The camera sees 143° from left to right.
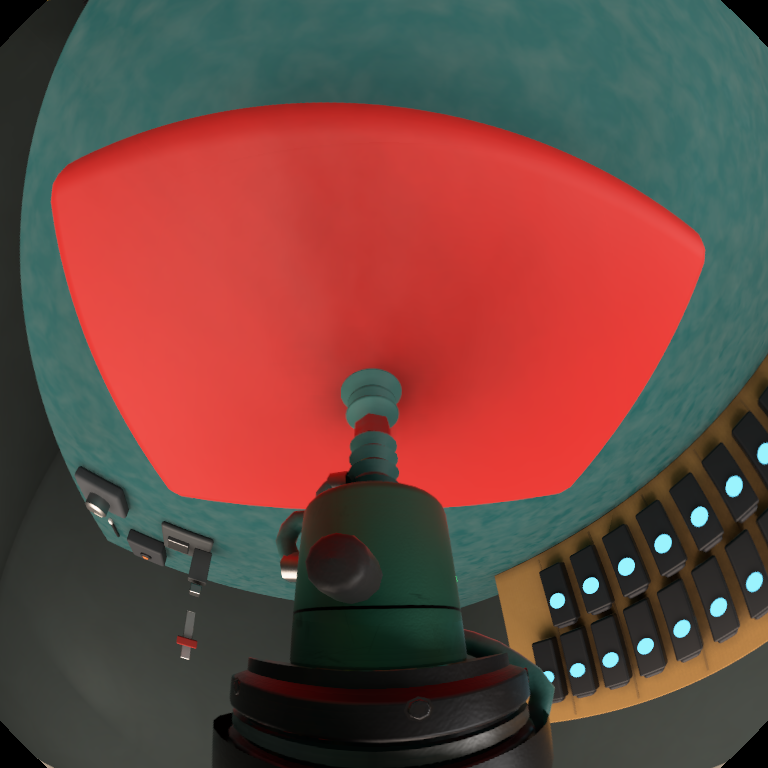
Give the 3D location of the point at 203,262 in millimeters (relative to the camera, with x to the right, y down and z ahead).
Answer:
(-60, -40, 84)

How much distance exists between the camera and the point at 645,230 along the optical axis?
0.082 metres

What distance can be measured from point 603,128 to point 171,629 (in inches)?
104.04

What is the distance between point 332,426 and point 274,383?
0.110 feet

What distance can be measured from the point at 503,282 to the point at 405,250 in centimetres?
3.7

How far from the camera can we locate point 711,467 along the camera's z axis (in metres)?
0.429

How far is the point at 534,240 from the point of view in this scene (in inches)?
3.47

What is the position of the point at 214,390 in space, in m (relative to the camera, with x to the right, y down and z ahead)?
(-0.073, 0.003, 0.118)

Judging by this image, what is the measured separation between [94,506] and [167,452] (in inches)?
24.24

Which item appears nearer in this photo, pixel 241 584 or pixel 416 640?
pixel 416 640

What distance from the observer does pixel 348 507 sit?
0.211 feet

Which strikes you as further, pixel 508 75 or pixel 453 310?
pixel 508 75

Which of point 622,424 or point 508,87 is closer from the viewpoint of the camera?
point 508,87

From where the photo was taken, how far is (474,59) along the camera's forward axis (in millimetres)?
135

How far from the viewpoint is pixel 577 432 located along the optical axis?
0.517 feet

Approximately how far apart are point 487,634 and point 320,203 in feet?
8.920

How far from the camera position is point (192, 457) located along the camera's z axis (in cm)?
14.6

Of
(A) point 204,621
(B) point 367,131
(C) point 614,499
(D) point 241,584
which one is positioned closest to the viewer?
(B) point 367,131

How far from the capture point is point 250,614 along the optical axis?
161.3 centimetres

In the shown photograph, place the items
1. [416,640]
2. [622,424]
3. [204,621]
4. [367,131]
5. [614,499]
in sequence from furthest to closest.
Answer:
[204,621] → [614,499] → [622,424] → [367,131] → [416,640]

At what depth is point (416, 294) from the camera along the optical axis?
0.100 meters

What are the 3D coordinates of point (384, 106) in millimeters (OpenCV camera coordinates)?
(0, -82, 65)

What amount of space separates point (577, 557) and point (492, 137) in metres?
0.996
